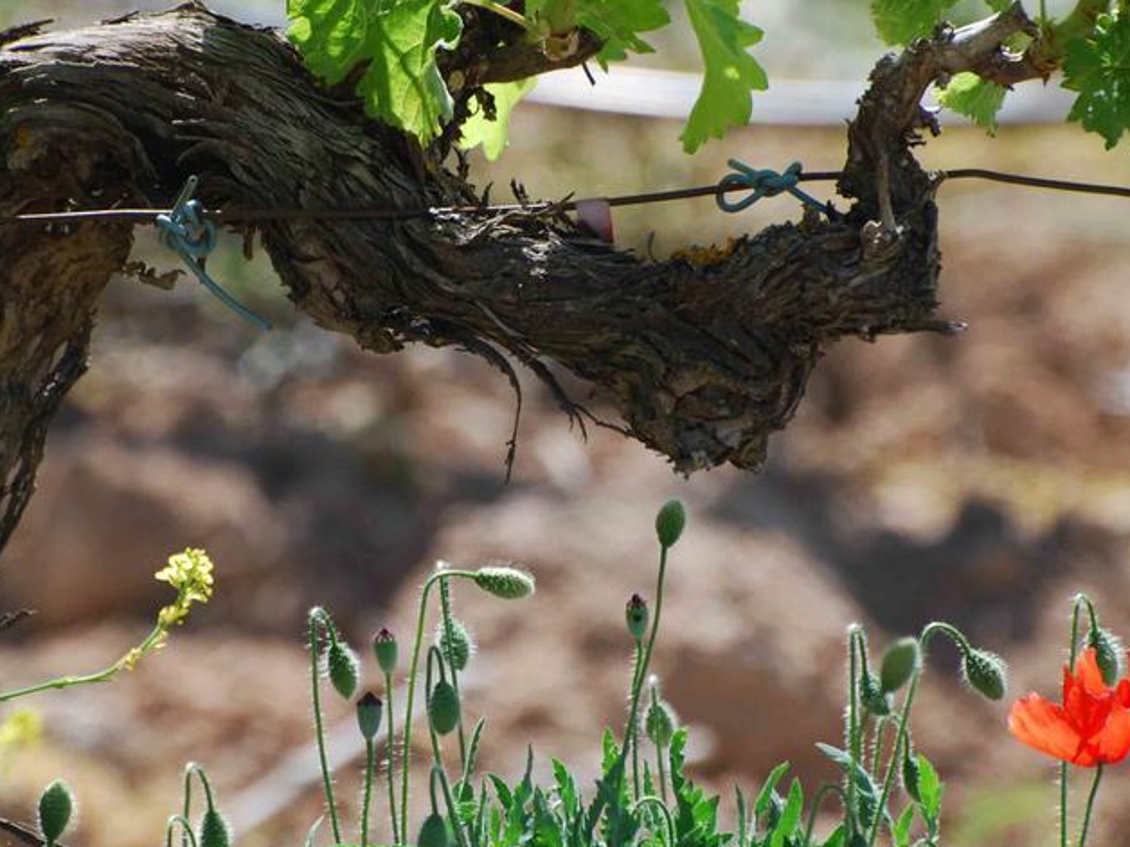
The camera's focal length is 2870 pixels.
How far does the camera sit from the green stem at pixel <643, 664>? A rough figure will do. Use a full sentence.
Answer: From the lens, the green stem at pixel <643, 664> is about 1153 mm away.
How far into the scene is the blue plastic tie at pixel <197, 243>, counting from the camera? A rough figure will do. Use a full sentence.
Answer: From where the picture was taken, the blue plastic tie at pixel <197, 243> is about 1147 mm away.
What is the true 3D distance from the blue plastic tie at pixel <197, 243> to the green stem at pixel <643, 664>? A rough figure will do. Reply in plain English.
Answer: Straight-line distance, the blue plastic tie at pixel <197, 243> to the green stem at pixel <643, 664>: 245 mm.
